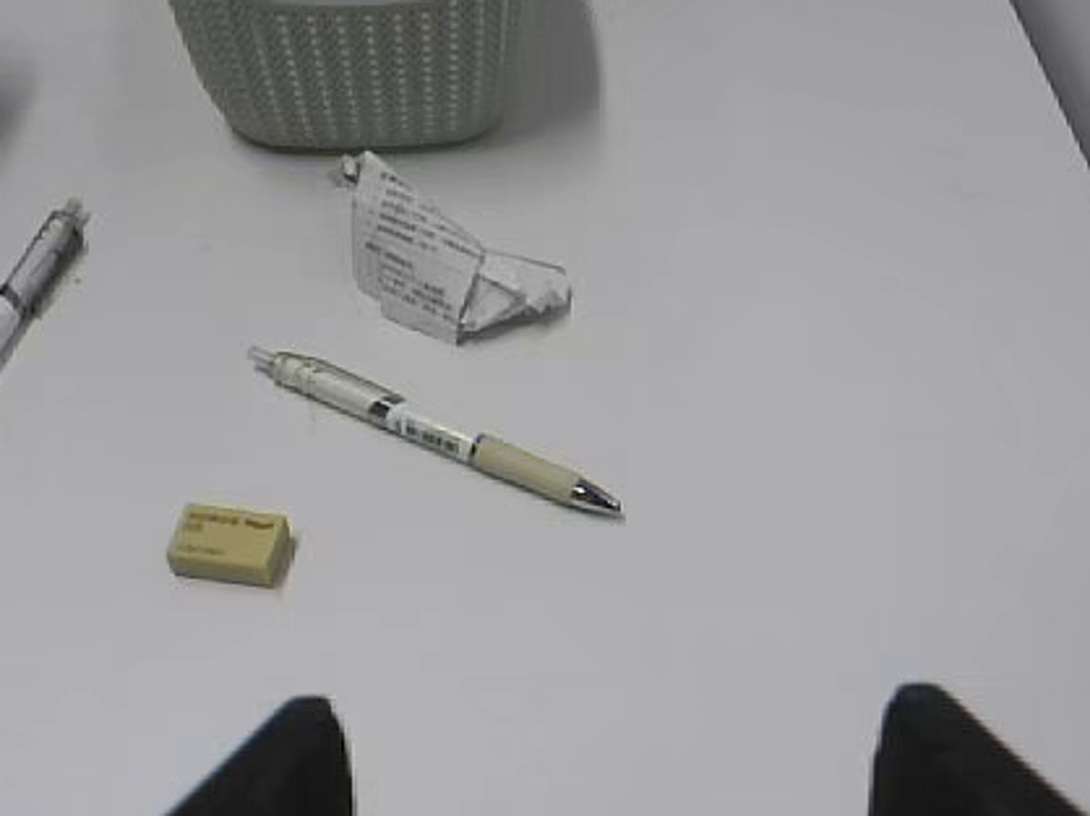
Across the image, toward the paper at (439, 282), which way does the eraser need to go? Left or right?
right
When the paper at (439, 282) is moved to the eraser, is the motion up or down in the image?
down
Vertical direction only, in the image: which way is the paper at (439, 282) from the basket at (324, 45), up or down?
down
